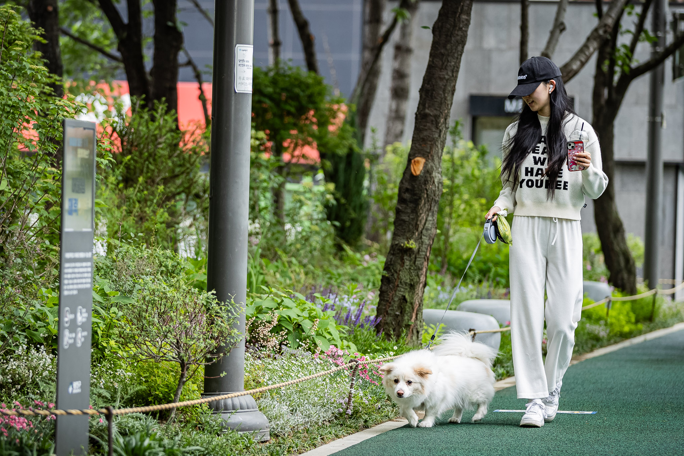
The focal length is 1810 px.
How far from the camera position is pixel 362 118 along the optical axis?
28822 millimetres

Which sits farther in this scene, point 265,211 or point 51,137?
point 265,211

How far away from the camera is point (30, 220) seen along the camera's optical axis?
12556 mm

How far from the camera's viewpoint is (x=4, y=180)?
1149 cm

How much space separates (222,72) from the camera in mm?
9935

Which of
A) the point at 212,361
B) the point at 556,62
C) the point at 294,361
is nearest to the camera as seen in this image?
the point at 212,361

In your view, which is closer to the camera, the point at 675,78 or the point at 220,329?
the point at 220,329

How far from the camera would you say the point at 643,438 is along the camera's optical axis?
10.2 m

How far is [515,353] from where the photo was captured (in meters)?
10.9

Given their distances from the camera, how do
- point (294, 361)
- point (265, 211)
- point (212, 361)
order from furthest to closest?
point (265, 211), point (294, 361), point (212, 361)

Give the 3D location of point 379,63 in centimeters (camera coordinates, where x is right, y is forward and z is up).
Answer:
(59, 2852, 260)

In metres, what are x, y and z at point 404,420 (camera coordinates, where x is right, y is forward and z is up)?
(0.40, 11.61, -1.24)

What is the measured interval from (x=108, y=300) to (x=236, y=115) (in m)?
1.89

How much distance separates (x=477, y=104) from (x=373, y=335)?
2403 centimetres

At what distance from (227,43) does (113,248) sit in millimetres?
4151

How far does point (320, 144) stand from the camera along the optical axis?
25121 mm

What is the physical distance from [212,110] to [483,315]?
5.83 meters

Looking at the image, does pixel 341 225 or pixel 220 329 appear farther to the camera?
pixel 341 225

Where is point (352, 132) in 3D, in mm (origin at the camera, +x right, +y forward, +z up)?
(145, 25902, 1371)

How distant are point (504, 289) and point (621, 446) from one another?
46.7 ft

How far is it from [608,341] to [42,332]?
11.7m

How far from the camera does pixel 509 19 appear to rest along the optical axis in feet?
122

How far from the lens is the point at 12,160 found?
464 inches
